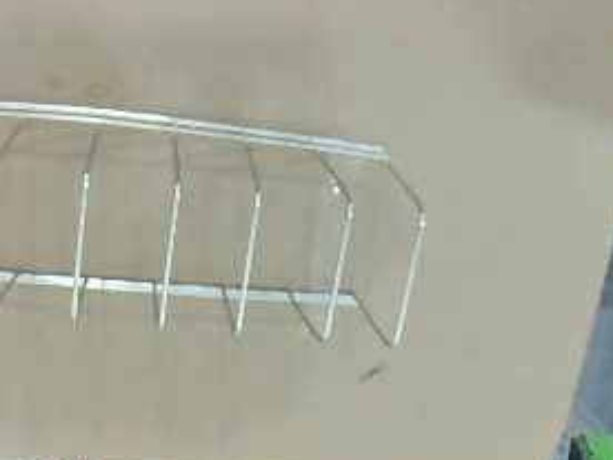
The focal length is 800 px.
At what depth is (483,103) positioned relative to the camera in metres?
0.438

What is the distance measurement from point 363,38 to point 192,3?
0.091m

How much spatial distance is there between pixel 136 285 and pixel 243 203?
0.072 metres

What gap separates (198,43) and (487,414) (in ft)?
0.941

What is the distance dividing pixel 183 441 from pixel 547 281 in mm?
239

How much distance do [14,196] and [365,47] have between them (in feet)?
0.656

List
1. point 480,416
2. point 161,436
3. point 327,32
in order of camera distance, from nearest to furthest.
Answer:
point 327,32 → point 161,436 → point 480,416

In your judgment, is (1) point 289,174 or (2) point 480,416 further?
(2) point 480,416

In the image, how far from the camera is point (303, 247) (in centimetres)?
44.4

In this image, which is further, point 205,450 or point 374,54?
point 205,450

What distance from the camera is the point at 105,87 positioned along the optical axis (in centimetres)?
40.3

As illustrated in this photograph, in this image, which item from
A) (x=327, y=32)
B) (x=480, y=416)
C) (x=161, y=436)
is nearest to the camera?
(x=327, y=32)

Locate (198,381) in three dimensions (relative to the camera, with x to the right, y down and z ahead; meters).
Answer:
(-0.062, 0.086, 0.454)

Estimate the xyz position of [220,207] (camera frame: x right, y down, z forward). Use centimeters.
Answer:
(-4.6, -1.2, 43.0)

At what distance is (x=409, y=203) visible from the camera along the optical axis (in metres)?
0.448

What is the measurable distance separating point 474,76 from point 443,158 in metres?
0.049

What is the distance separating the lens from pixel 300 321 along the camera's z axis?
455mm

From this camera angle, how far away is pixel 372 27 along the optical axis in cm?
41.7

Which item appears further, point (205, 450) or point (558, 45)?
point (205, 450)

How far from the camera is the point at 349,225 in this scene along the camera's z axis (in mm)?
445

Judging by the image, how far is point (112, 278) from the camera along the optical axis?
1.408ft

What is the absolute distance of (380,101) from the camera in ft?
1.408

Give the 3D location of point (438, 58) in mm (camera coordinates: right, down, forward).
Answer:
(70, -93, 428)
